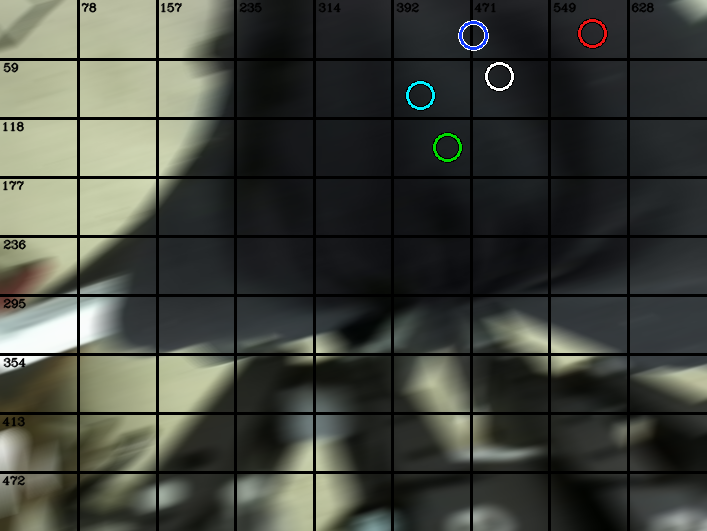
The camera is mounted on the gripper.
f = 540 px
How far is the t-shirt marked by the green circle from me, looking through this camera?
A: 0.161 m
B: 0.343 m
A
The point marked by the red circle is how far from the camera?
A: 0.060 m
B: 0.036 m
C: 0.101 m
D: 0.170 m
D
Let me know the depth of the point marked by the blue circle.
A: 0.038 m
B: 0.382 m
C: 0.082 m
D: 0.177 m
D
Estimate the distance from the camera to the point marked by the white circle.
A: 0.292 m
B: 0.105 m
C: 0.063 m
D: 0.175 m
D
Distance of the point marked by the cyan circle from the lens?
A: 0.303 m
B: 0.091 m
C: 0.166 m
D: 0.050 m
C
